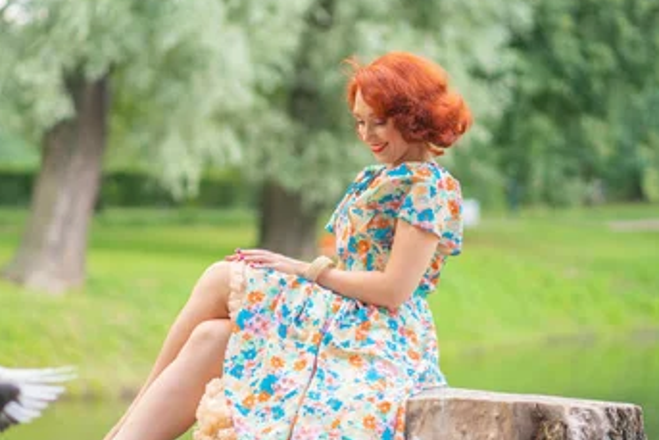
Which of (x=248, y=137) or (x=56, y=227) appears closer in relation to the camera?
(x=56, y=227)

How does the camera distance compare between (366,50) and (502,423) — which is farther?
(366,50)

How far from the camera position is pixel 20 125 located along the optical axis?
16.0m

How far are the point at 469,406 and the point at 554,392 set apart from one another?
24.3 feet

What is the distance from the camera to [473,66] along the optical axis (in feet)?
67.5

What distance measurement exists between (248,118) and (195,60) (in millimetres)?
3469

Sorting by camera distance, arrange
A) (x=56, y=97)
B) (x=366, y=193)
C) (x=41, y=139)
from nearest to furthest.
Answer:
(x=366, y=193), (x=56, y=97), (x=41, y=139)

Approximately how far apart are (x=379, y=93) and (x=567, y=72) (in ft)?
60.0

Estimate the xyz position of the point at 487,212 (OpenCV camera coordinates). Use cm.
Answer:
(330, -16, 3537)

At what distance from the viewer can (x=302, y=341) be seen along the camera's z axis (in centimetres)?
561

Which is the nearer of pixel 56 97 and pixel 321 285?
pixel 321 285

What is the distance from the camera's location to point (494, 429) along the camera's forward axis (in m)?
5.74

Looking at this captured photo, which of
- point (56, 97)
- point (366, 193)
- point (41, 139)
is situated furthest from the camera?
point (41, 139)

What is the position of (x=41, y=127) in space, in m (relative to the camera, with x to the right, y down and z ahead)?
(-2.61, -0.84, 15.17)

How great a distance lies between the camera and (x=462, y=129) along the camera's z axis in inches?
219

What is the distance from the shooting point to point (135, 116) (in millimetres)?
18006

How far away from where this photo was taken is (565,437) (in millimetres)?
5645

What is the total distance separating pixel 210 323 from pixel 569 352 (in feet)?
40.5

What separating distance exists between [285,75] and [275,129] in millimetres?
602

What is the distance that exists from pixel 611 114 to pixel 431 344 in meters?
19.4

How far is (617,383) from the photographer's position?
47.2ft

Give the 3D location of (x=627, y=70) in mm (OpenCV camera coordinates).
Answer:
(4321, -2176, 24545)

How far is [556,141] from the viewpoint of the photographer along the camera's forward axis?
24.1 meters
